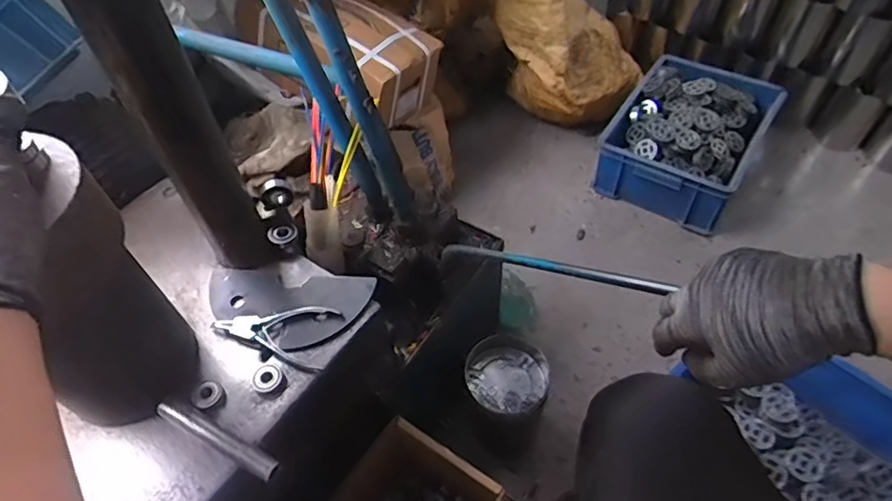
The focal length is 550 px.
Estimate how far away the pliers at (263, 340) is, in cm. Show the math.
Opposite edges: (211, 324), (322, 369)
Actual size across the view: about 13.0 cm
Size in pixels = sqrt((322 - 211)^2 + (369 - 324)^2) = 120 px
Distance = focal length * actual size / size in pixels = 550 * 13.0 / 120 = 59.6 cm
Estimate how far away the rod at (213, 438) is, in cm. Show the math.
Opposite edges: (161, 402), (274, 472)
Actual size across the view: about 12.6 cm
Size in pixels = sqrt((274 - 161)^2 + (472 - 402)^2) = 133 px
Distance = focal length * actual size / size in pixels = 550 * 12.6 / 133 = 52.1 cm
